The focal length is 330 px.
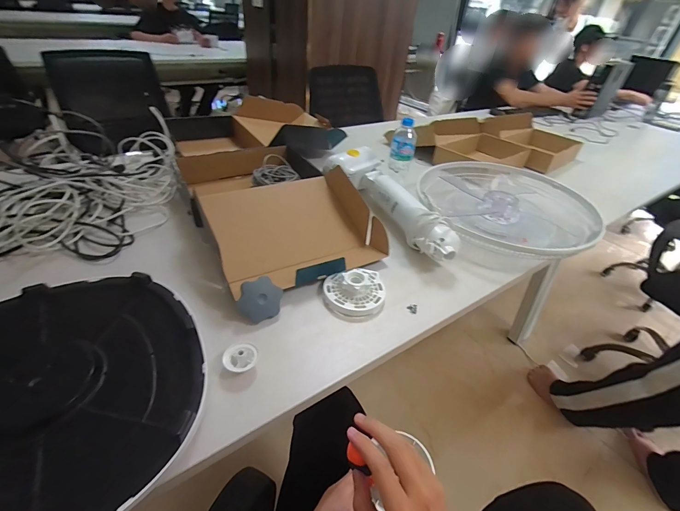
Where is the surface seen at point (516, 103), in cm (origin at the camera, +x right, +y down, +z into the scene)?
(118.7, -102.3, 219.2)

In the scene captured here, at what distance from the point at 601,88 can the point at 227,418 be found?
8.534ft

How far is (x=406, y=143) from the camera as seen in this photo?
877 millimetres

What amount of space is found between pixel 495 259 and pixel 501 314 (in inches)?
38.32

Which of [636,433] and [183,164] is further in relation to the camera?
[636,433]

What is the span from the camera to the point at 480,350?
1.509 m

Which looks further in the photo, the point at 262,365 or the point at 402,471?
the point at 262,365

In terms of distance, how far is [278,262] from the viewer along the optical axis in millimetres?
803

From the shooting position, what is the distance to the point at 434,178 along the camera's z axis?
989 mm

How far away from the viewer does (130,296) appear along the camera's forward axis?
21.49 inches

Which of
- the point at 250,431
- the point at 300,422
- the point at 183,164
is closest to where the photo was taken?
the point at 250,431

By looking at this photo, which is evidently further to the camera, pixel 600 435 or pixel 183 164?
pixel 600 435

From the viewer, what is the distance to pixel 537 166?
4.008 feet

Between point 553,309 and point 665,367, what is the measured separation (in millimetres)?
1100

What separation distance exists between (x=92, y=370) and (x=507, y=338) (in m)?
1.655

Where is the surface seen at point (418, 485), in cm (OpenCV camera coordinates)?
(7.0, 20.7, 29.5)

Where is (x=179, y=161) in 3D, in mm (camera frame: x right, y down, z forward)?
(-433, -253, 882)

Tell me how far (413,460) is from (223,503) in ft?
1.066

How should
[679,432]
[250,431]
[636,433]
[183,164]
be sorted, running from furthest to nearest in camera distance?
[636,433] → [679,432] → [183,164] → [250,431]

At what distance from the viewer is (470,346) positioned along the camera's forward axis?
4.959ft

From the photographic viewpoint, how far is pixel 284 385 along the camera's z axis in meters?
0.476

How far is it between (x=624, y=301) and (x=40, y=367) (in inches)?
106.00

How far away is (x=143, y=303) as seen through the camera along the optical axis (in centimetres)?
54.0
